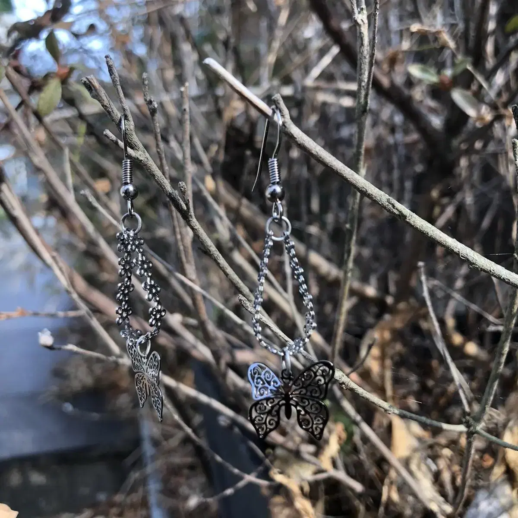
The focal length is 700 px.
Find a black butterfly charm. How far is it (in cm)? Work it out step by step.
Pixel: (290, 397)
Edges: (252, 403), (326, 393)
Apparent size = sqrt((326 - 252)**2 + (403 - 393)**2) = 75 px
Physical size ~ 1.6 cm
Distance from the camera = focal length * physical size / apparent size = 700 * 1.6 / 75 = 14.9 cm
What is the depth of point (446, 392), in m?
0.202
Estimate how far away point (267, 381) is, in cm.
14.7
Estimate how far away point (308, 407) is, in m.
0.146
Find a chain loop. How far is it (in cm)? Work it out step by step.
Pixel: (127, 285)
Edges: (127, 213), (146, 354)
Apparent size = sqrt((146 - 127)**2 + (354 - 213)**2) = 142 px
Physical size ~ 3.1 cm
Distance from the camera = focal length * physical size / apparent size = 700 * 3.1 / 142 = 15.3 cm
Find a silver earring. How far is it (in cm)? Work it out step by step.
Pixel: (261, 373)
Edges: (274, 106), (302, 427)
Apparent size = sqrt((302 - 274)**2 + (427 - 106)**2) = 322 px
Physical size ~ 6.7 cm
Distance from the camera = focal length * physical size / apparent size = 700 * 6.7 / 322 = 14.6 cm
